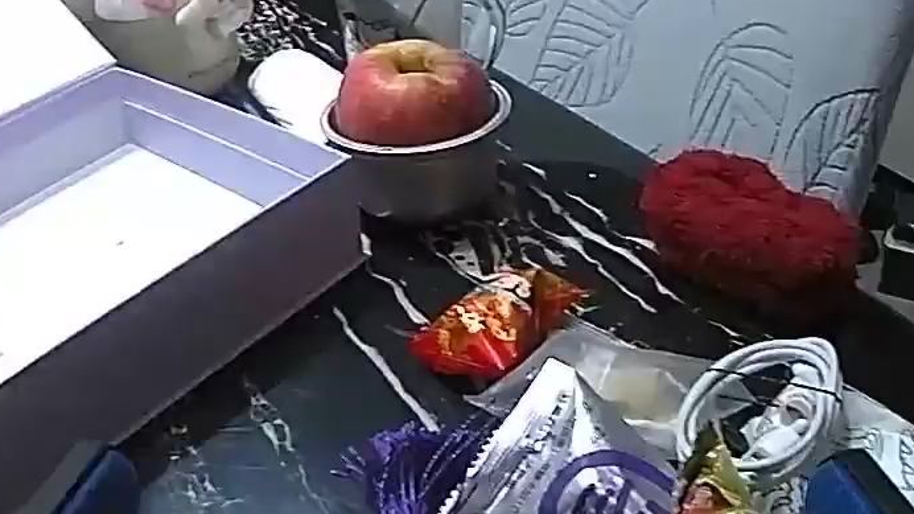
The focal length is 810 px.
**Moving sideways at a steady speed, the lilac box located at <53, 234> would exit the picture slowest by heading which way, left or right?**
Right.

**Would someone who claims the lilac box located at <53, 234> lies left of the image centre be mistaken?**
No.

